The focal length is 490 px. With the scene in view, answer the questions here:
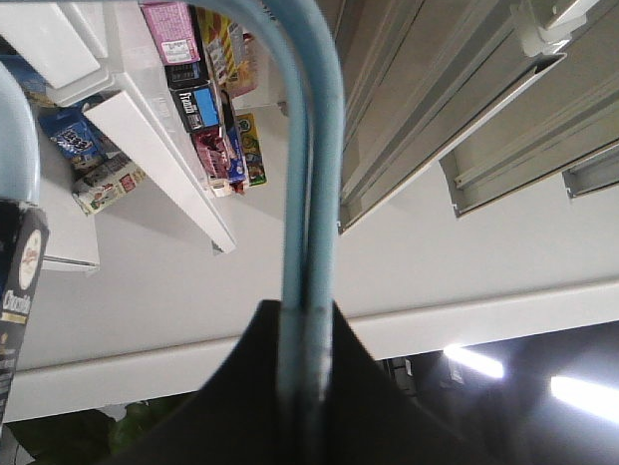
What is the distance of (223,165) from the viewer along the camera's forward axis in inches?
24.57

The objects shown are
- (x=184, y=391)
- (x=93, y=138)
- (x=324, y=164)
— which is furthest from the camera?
(x=184, y=391)

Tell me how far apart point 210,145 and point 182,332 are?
816mm

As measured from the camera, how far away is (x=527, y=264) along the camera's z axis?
1430 mm

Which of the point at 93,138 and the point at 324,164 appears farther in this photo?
the point at 93,138

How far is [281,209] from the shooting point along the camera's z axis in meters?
1.307

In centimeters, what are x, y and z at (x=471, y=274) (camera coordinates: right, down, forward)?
(45.6, 11.8, 140.5)

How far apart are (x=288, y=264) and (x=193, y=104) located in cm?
42.3

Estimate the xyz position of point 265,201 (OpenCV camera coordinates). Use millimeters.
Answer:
(-118, -83, 1291)

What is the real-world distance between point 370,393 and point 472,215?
139.7 centimetres

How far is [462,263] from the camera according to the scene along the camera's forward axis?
1.398 meters

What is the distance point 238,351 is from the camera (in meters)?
0.086

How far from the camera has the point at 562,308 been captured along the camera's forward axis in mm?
1441

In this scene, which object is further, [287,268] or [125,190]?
[125,190]

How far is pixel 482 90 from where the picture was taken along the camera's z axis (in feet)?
1.296

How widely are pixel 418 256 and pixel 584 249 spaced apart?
504mm

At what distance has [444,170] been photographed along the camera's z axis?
4.021ft

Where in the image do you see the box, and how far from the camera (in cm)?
(10, 291), 17.6 cm

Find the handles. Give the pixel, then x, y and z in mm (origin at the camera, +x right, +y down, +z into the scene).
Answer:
(313,142), at (1, -17, 90)
